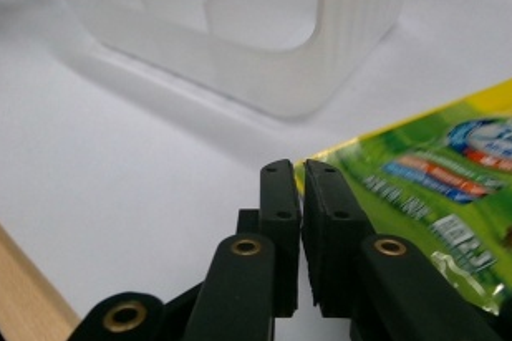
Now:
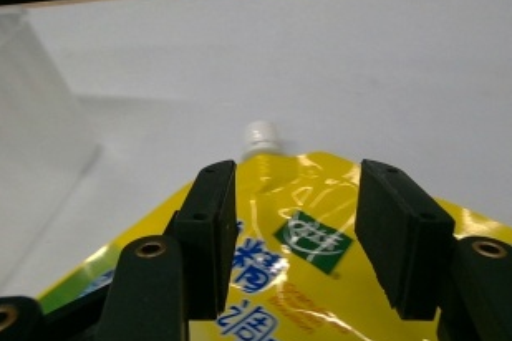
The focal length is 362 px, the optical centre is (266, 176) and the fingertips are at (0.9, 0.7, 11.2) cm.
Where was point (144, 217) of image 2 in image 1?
[466, 96]
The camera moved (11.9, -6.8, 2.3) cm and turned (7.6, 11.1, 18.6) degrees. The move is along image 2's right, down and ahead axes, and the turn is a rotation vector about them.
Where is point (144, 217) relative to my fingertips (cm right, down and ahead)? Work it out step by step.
Match in image 1: (466, 96)
Lens distortion: small
Without the rotation = (466, 96) rotated by (-7.6, -11.1, -18.6) degrees = (355, 106)
Disparity in x = 355 - 144 = 211 px
Pixels from centre = 355 - 266 = 89 px
Depth = (focal length * move right - pixels from centre * move ahead) / disparity = (362 * 11.9 - 89 * 2.3) / 211 = (4307.8 - 204.7) / 211 = 4103.1 / 211 = 19.4 cm
Right of the camera = (x - centre x) * depth / focal length = (144 - 266) * 19.4 / 362 = -6.5 cm
Down from the camera = (y - centre y) * depth / focal length = (217 - 176) * 19.4 / 362 = 2.2 cm
From the fingertips = (right, down, depth) - fingertips = (-6.5, 2.2, 19.4) - (0.9, 0.7, 11.2) = (-7.4, 1.5, 8.2) cm
Would closing now pinch that exact spot? no
